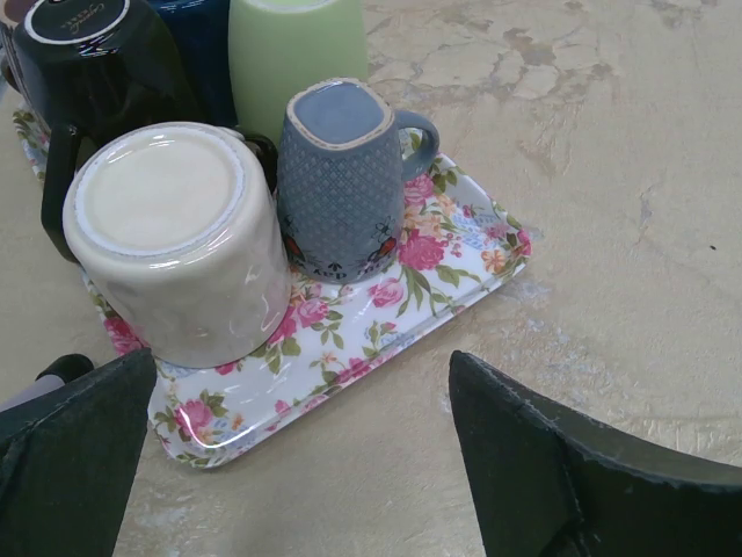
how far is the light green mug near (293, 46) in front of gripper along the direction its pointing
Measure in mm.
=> 164 mm from the fingertips.
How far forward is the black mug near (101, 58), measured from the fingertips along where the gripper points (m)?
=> Approximately 0.128 m.
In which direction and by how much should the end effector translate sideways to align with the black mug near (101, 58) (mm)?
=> Looks like 87 mm to the left.
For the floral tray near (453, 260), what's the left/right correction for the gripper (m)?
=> Close to 0.078 m to the right.
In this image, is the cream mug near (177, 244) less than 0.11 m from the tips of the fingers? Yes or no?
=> Yes
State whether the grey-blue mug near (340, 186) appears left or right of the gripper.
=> Right, that's it.
